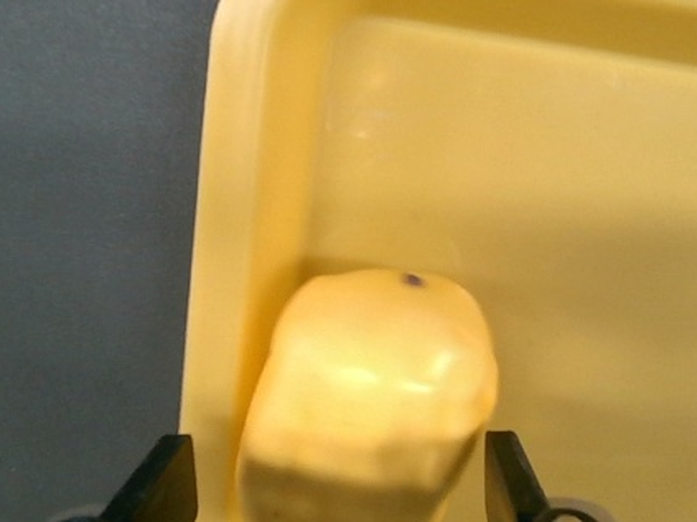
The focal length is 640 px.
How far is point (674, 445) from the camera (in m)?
0.20
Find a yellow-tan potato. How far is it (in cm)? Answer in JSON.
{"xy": [368, 419], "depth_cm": 15.4}
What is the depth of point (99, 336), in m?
0.20
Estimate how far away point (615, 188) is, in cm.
18.3
